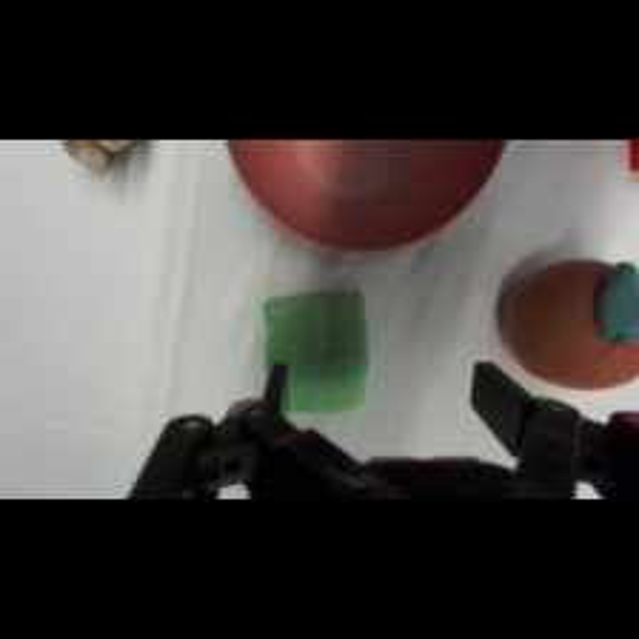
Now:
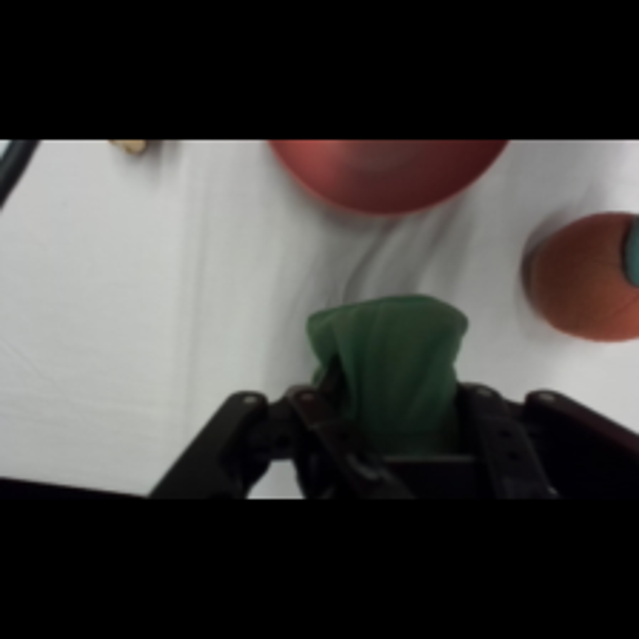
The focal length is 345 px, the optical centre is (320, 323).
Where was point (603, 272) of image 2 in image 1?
[575, 322]
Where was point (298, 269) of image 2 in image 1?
[268, 295]
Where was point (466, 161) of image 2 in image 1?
[443, 198]
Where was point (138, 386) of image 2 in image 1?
[95, 408]
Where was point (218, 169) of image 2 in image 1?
[188, 188]
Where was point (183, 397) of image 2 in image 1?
[143, 422]
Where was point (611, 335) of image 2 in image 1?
[582, 386]
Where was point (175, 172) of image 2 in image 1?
[143, 188]
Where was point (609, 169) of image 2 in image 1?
[587, 213]
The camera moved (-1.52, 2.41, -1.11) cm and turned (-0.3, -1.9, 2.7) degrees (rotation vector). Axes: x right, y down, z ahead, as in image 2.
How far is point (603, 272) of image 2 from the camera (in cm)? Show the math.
Match in image 1: (575, 322)
Lens distortion: small
Corrected for the turn = (575, 322) rotated by (0.3, 1.9, -2.7) degrees = (593, 308)
Parallax in y = 308 - 272 = 36 px
Pixels from centre = 308 - 323 = -15 px
Depth = (focal length * move down - pixels from centre * move ahead) / parallax = (345 * 2.41 - (-15) * (-1.11)) / 36 = (831.45 - 16.65) / 36 = 814.8 / 36 = 22.6 cm
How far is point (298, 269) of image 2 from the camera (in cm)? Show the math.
Match in image 1: (268, 295)
Lens distortion: small
Corrected for the turn = (268, 295) rotated by (0.3, 1.9, -2.7) degrees = (278, 296)
Parallax in y = 296 - 269 = 27 px
Pixels from centre = 296 - 323 = -27 px
Depth = (focal length * move down - pixels from centre * move ahead) / parallax = (345 * 2.41 - (-27) * (-1.11)) / 27 = (831.45 - 29.97) / 27 = 801.48 / 27 = 29.7 cm
